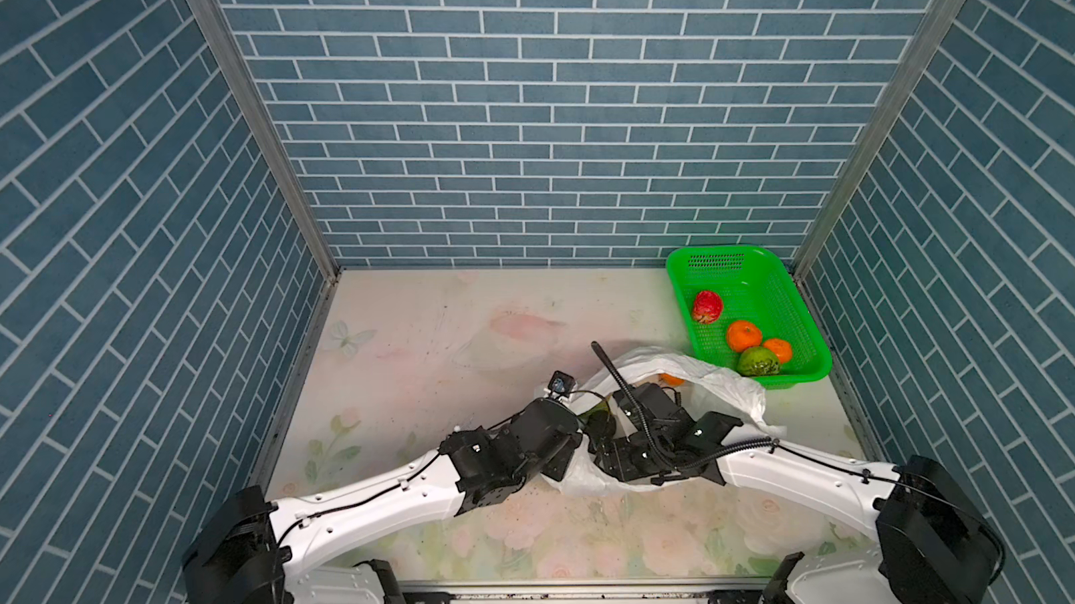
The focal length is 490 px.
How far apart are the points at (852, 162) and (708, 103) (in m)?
0.350
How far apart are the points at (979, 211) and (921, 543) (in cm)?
59.6
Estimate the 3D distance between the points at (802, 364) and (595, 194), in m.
0.571
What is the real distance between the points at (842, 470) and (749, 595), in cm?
39.1
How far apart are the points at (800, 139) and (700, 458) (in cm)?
74.4
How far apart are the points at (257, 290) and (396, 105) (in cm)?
45.5
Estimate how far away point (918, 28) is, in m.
0.848
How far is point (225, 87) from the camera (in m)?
0.885
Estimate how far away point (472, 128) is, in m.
0.988
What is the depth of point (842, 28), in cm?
85.0
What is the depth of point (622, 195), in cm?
111.8
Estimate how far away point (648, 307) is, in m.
1.191
